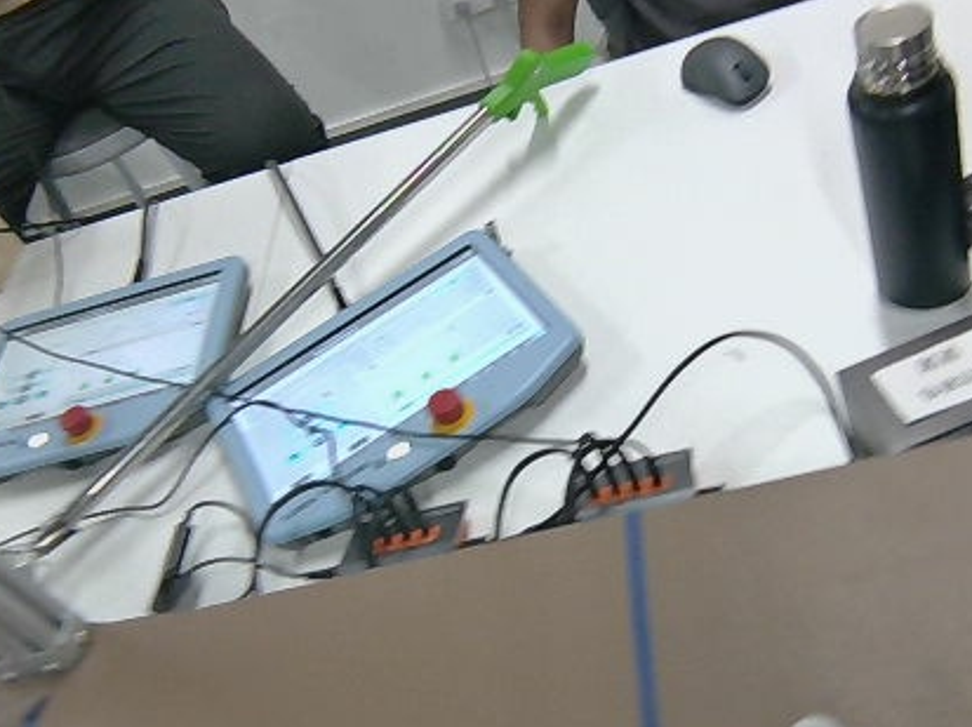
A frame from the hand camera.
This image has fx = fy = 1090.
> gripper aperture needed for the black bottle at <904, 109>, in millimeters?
63 millimeters
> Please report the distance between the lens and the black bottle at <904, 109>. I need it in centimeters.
68.7 centimeters
